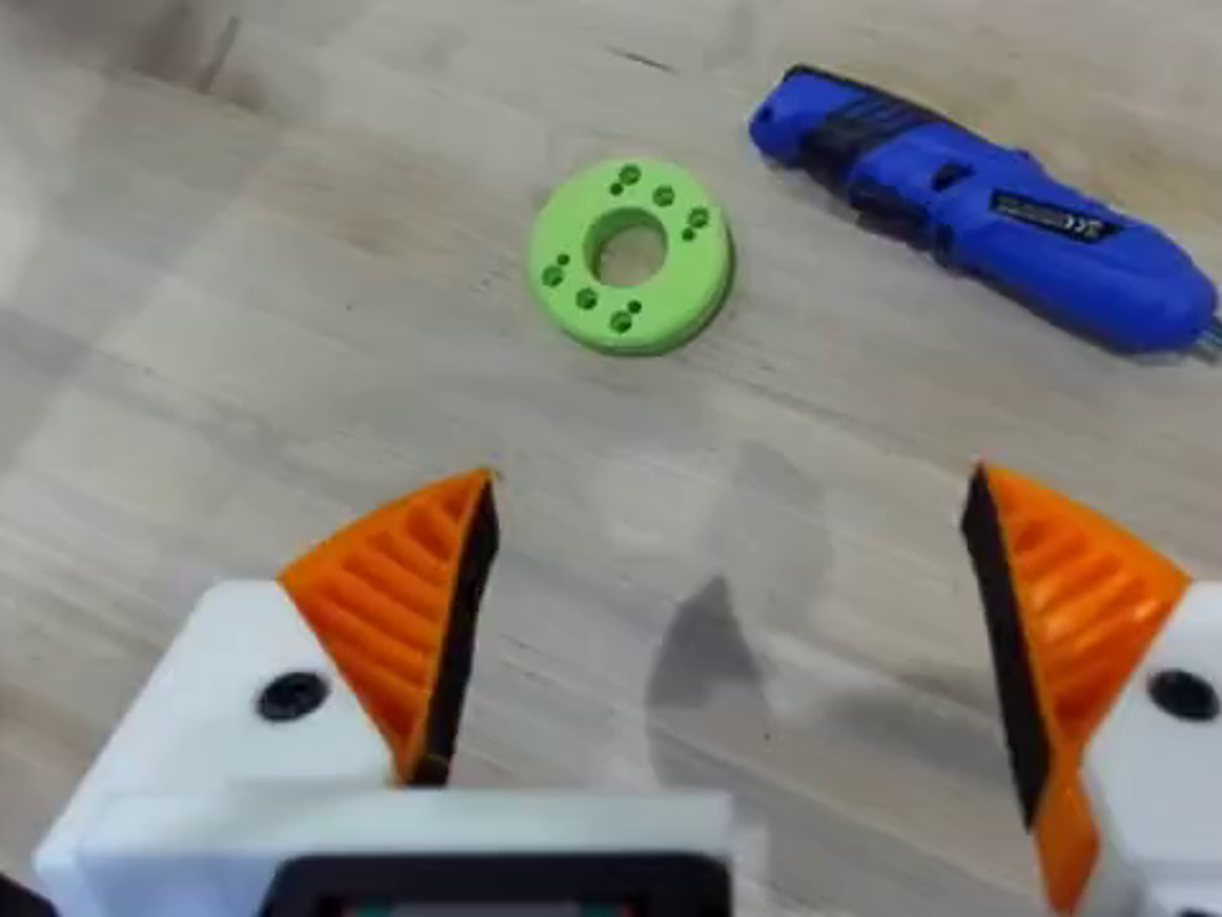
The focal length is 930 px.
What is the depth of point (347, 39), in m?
0.474
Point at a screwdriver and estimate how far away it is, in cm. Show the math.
Location: (983, 207)
Edges: (981, 281), (1043, 167)
Size in the image = √((1043 - 981)² + (281 - 167)²) = 130 px
Real size ≈ 5.1 cm
Distance from the camera = focal length · real size / size in the image = 930 · 5.1 / 130 = 36.5 cm
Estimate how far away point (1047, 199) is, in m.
0.371
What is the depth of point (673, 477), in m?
0.406
